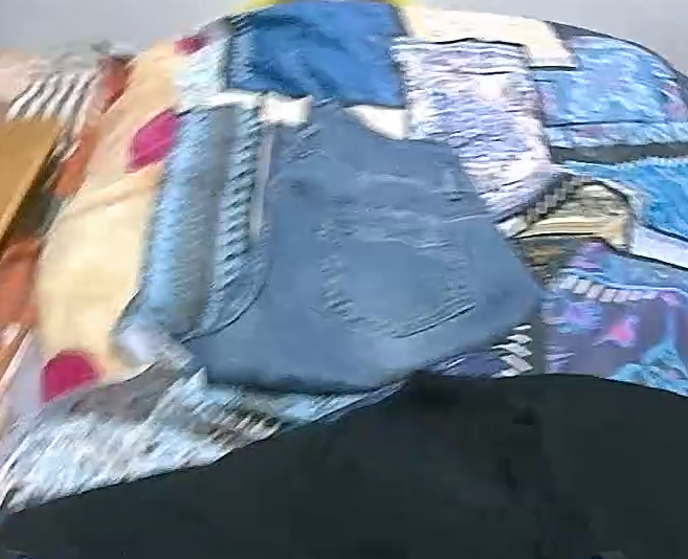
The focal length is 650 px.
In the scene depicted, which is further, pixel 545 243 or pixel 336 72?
pixel 336 72

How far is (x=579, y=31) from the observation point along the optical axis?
2.616 ft

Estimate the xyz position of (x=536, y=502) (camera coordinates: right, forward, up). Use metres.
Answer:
(0.078, 0.237, -0.086)

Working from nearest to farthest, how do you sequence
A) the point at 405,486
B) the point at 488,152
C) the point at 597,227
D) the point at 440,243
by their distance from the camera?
the point at 405,486 → the point at 597,227 → the point at 440,243 → the point at 488,152

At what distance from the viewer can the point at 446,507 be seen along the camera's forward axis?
0.797 ft

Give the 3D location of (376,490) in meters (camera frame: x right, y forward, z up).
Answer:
(0.014, 0.256, -0.086)

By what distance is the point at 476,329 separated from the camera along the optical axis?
1.371 ft

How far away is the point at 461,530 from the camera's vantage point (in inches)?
9.25

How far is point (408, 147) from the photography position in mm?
618

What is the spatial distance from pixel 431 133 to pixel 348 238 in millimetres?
218

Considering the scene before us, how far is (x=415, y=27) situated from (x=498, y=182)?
0.280 m

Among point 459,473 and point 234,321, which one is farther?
point 234,321

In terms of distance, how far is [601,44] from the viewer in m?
0.771

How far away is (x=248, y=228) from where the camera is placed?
20.21 inches

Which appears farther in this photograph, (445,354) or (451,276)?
(451,276)

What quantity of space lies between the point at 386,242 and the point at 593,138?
344mm

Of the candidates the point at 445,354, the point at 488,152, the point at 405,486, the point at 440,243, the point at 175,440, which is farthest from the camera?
the point at 488,152

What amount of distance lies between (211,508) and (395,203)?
0.352 meters

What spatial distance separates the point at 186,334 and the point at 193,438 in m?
0.077

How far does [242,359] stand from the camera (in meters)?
0.397

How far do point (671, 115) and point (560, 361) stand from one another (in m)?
0.507

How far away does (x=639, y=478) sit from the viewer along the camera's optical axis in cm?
24.5

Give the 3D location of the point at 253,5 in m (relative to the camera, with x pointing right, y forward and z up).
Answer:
(-0.206, 1.451, 0.668)
